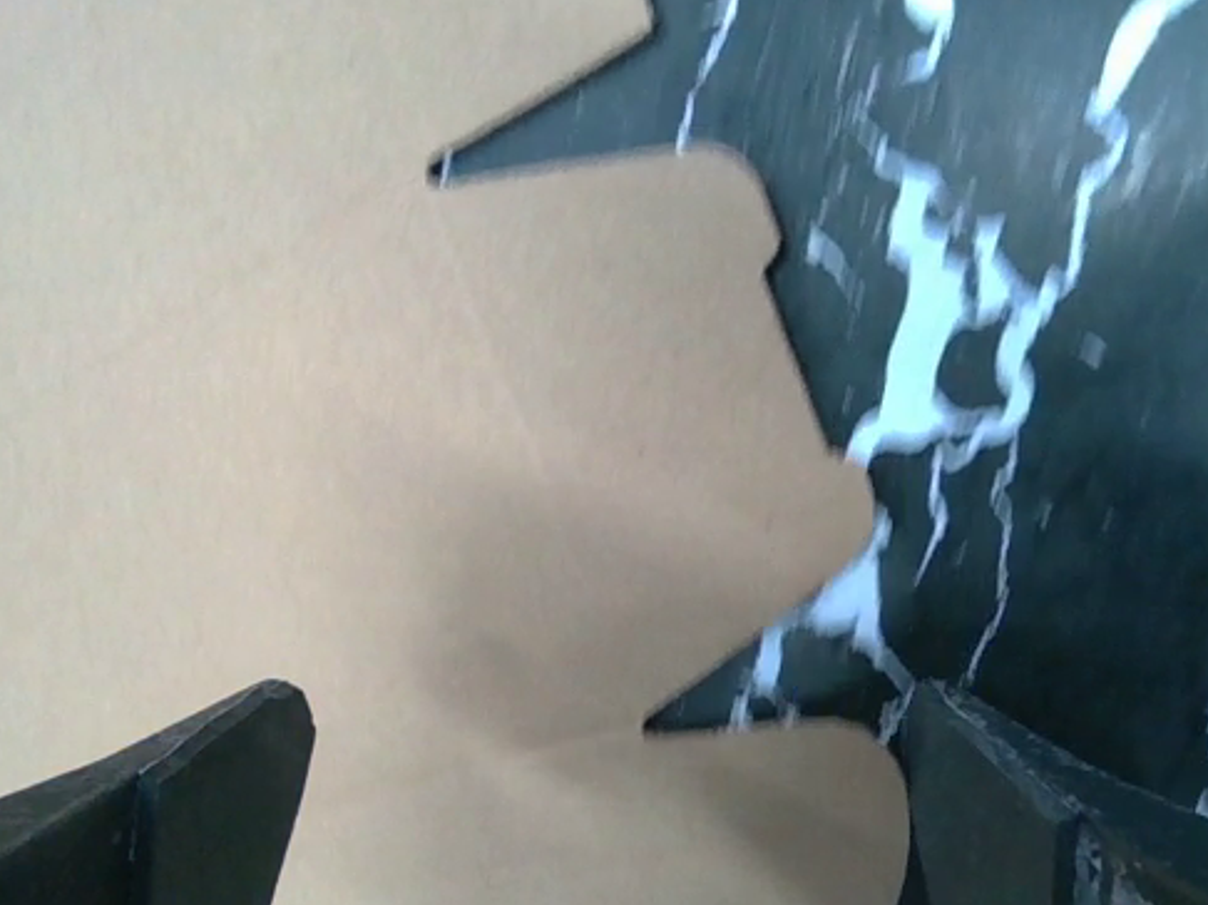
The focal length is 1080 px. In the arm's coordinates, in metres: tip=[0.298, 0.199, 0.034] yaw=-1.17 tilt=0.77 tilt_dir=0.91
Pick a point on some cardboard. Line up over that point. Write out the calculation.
Cardboard: at (239, 411)
Spot straight below the gripper: (662, 665)
Offset right in the image: about -0.080 m
Offset up in the image: about 0.038 m
Image right, in the arm's axes = (cos(yaw), sin(yaw)) = (cos(-1.17), sin(-1.17)) = (0.390, -0.921)
Image up, in the arm's axes = (-sin(yaw), cos(yaw)) = (0.921, 0.390)
Move = offset right * image right + offset up * image up = -0.080 * (0.390, -0.921) + 0.038 * (0.921, 0.390) = (0.004, 0.089) m
Goal = tip + move = (0.298, 0.199) + (0.004, 0.089) = (0.302, 0.288) m
Length of the move = sqrt(0.004^2 + 0.089^2) = 0.089 m
Lined up before the move (within 0.02 m)? 0.089 >= 0.02, so no
